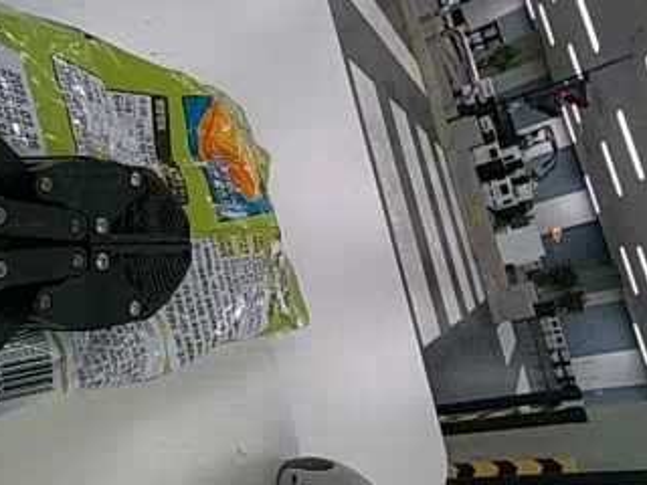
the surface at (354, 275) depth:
47 centimeters
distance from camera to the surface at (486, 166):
887 centimeters
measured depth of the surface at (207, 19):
36 centimeters
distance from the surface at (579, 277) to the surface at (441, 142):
974 centimeters
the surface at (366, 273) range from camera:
50 centimeters
